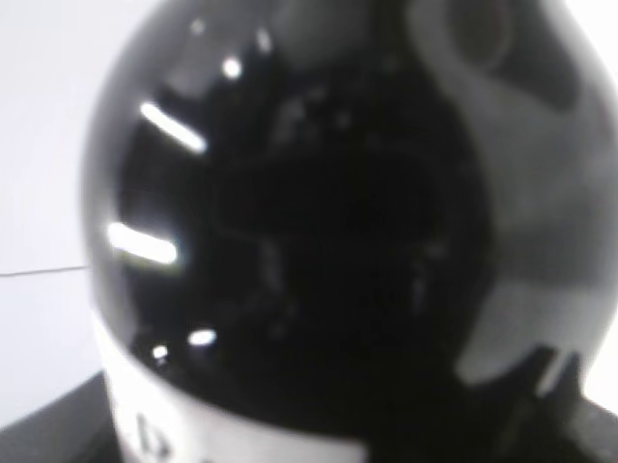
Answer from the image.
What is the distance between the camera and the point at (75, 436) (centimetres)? 6.6 cm
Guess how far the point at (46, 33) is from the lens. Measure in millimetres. 339 mm
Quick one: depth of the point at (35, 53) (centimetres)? 33.9 cm
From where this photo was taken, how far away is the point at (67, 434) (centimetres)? 6.7 cm
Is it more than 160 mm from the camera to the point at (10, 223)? yes
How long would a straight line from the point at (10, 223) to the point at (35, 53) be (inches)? 4.9 in
